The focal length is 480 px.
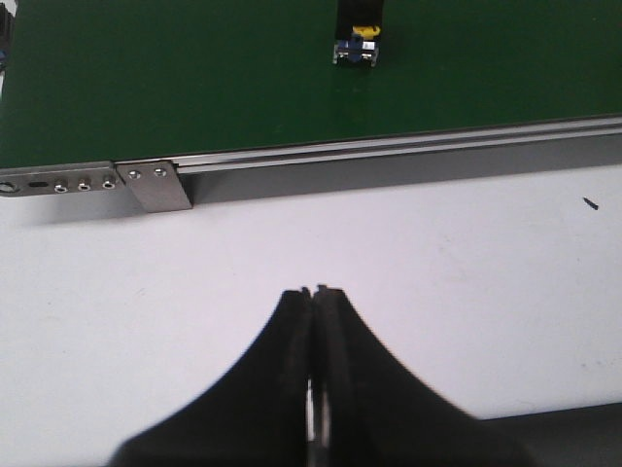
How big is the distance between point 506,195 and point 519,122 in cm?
7.2

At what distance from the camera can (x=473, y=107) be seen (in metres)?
0.317

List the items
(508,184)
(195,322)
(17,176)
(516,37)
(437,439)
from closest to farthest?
(437,439) → (17,176) → (195,322) → (516,37) → (508,184)

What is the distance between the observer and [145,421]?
0.296m

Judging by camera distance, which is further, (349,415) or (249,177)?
(249,177)

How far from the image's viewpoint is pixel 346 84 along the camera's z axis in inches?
12.72

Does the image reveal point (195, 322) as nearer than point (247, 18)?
Yes

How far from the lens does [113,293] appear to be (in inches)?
12.95

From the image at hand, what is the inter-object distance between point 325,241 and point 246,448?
0.955 feet

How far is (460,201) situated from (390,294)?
0.303 ft

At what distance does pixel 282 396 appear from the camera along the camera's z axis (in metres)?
0.072

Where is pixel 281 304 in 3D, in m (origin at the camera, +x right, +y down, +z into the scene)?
(-0.007, 0.022, 0.112)

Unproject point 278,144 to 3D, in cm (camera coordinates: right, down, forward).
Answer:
(-2.1, -4.3, 30.2)

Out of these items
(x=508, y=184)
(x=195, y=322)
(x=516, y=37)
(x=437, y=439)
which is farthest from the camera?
(x=508, y=184)

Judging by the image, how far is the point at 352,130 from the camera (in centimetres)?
30.7

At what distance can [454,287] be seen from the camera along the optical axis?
1.098 ft

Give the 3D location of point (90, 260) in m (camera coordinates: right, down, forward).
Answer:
(-0.156, 0.034, 0.338)

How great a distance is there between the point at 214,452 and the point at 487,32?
14.03 inches

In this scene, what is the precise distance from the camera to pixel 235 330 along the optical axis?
1.051 ft

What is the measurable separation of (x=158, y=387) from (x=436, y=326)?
186 mm

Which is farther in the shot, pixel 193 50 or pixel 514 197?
pixel 514 197

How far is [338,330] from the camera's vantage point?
0.095 metres

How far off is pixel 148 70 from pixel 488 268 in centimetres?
27.3
